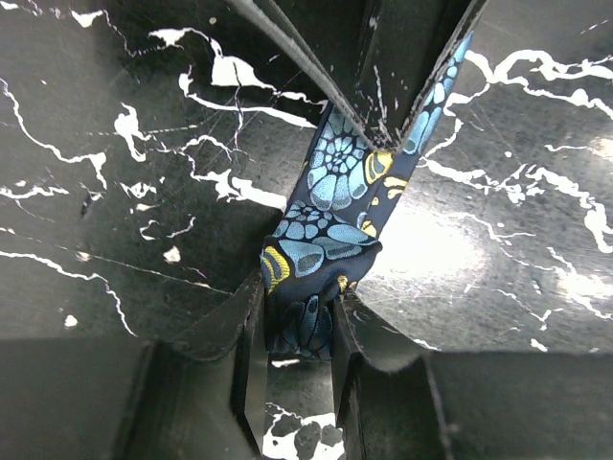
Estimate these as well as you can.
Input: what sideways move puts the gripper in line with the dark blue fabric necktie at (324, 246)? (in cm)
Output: 0.7 cm to the right.
